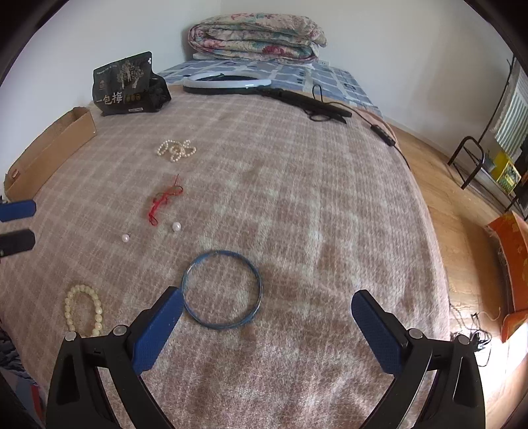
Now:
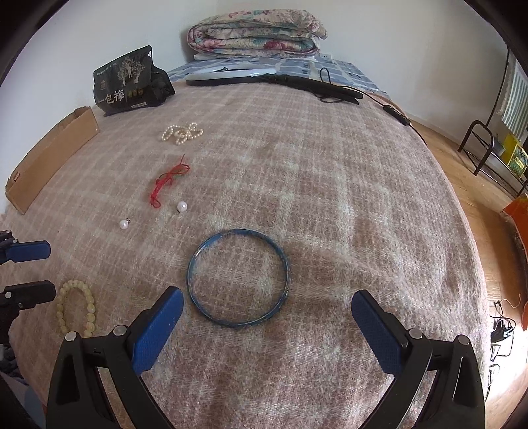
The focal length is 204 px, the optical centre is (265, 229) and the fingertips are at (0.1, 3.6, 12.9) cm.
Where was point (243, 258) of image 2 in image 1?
[226, 275]
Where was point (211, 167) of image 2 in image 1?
[202, 190]
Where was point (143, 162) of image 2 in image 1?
[140, 177]
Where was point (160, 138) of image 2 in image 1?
[156, 153]
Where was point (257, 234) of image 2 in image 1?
[238, 255]
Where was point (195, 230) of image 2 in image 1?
[187, 248]
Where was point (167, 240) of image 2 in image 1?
[164, 256]
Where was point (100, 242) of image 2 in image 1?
[103, 252]
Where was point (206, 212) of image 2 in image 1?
[197, 233]
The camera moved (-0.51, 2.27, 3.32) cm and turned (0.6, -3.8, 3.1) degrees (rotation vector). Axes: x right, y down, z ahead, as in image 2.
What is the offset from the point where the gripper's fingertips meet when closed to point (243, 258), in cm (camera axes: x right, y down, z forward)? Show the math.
In image 1: (226, 275)
Lens distortion: too large to triangulate
Estimated depth ~ 13.9 cm
Right of the camera = (x - centre x) * depth / focal length = (243 - 265) * 13.9 / 204 = -1.5 cm
Down from the camera = (y - centre y) * depth / focal length = (258 - 229) * 13.9 / 204 = 2.0 cm
From the fingertips = (right, down, depth) - fingertips = (-1.5, 2.0, 13.9) - (0.1, 3.6, 12.9) = (-1.6, -1.6, 1.0) cm
Between the fingers? maybe
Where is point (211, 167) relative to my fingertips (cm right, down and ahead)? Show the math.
In image 1: (202, 190)
Lens distortion: small
Corrected for the turn = (202, 190) rotated by (-0.6, 3.8, -3.1) degrees = (215, 196)
Disparity in y = 196 - 167 = 29 px
Pixels from centre = 196 - 229 = -33 px
Depth = (focal length * move down - pixels from centre * move ahead) / disparity = (204 * 2.27 - (-33) * 3.32) / 29 = (463.08 - (-109.56)) / 29 = 572.64 / 29 = 19.7 cm
Right of the camera ~ -5.5 cm
Down from the camera ~ -6.3 cm
From the fingertips = (right, down, depth) - fingertips = (-5.5, -6.3, 19.7) - (0.1, 3.6, 12.9) = (-5.6, -9.9, 6.8) cm
Between the fingers? no
